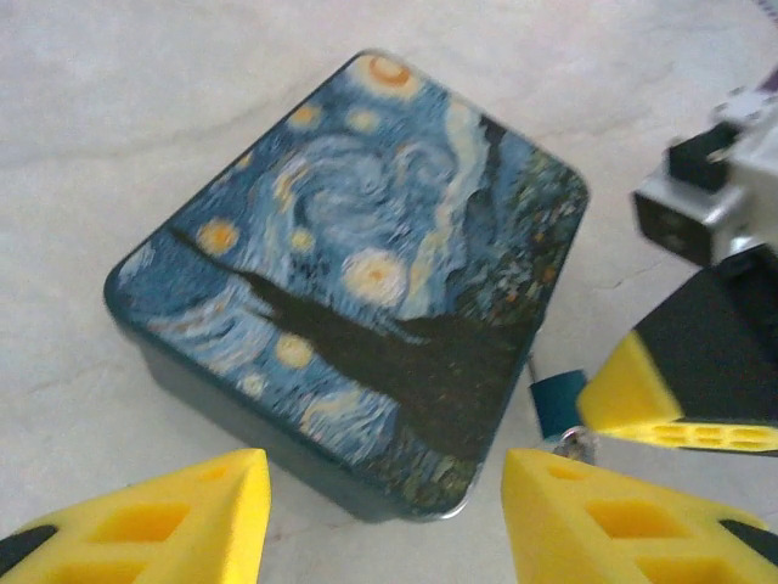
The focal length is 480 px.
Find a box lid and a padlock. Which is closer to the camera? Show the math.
Box lid: pixel (366, 256), depth ~ 17.3 cm
Padlock: pixel (558, 403), depth ~ 19.8 cm
Comparison: 17.3 < 19.8
Closer to the camera: box lid
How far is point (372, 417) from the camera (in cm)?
14.5
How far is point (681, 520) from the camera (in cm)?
6.4
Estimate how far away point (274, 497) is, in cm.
19.5
